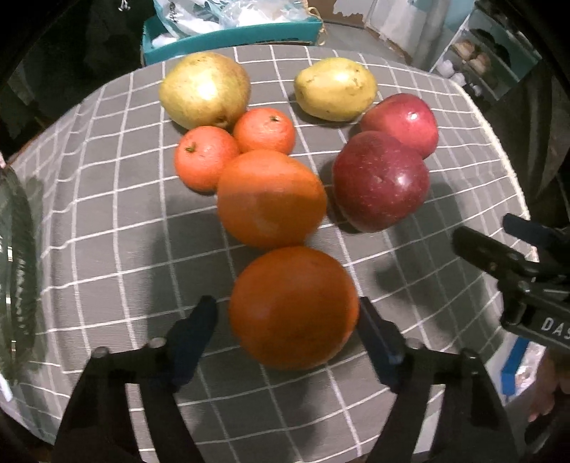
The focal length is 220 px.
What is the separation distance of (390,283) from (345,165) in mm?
95

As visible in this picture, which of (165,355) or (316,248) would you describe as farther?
(316,248)

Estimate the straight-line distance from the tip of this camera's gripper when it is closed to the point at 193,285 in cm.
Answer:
5.9

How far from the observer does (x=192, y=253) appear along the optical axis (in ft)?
0.451

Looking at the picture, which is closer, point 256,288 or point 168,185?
point 256,288

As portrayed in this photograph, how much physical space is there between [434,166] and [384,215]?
157mm

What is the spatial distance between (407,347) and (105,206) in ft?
0.667

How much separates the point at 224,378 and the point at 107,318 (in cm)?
9.0

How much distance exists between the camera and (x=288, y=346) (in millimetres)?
82

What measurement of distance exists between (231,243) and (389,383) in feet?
0.404

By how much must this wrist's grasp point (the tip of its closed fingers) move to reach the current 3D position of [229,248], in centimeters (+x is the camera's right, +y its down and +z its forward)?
(-3.6, -2.9, 1.3)

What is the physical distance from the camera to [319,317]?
0.083 meters

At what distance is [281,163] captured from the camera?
0.108m

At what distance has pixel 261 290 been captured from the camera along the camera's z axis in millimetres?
88

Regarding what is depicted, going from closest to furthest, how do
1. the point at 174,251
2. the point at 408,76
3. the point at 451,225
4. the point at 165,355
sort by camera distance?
the point at 165,355 → the point at 174,251 → the point at 451,225 → the point at 408,76

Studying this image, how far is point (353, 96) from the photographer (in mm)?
142

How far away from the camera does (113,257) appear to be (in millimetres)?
119

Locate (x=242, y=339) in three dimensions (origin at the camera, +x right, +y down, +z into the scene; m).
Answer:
(-0.018, 0.044, 0.089)

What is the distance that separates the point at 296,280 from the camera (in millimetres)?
87

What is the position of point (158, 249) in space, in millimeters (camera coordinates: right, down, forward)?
(-85, 6, 132)

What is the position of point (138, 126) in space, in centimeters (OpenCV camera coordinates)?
(-13.3, -10.4, 14.8)

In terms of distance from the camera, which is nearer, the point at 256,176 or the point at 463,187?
the point at 256,176

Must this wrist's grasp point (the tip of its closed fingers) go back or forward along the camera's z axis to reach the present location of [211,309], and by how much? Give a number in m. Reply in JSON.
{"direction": "back", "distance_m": 0.035}

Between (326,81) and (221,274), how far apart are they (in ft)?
0.538

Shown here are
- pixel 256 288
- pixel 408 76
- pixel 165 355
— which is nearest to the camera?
pixel 165 355

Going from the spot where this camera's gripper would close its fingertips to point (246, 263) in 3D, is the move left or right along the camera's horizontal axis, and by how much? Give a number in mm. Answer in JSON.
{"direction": "left", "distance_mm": 24}

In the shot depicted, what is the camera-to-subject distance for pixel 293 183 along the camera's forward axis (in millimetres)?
106
